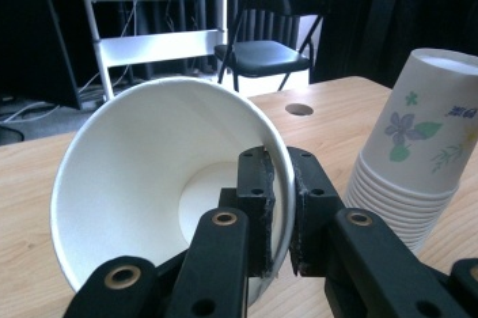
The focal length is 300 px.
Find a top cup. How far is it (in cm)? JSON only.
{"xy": [420, 146], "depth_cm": 18.4}
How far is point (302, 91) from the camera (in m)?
0.59
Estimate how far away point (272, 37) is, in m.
2.40
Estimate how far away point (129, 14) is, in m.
1.79
